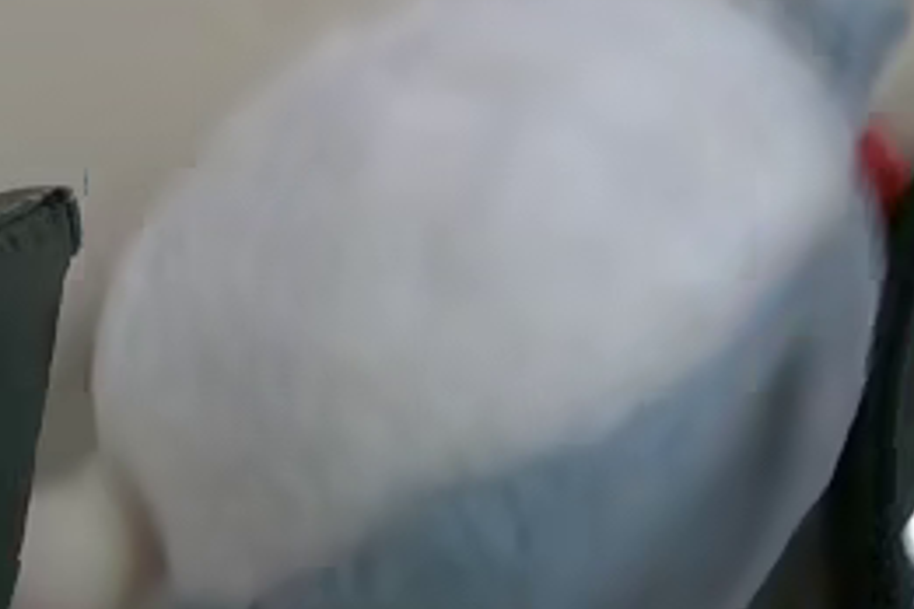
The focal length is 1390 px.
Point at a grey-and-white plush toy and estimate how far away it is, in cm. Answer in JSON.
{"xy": [492, 288], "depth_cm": 11.0}
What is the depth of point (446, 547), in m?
0.11
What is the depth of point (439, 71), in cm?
12.5
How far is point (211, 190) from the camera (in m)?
0.13
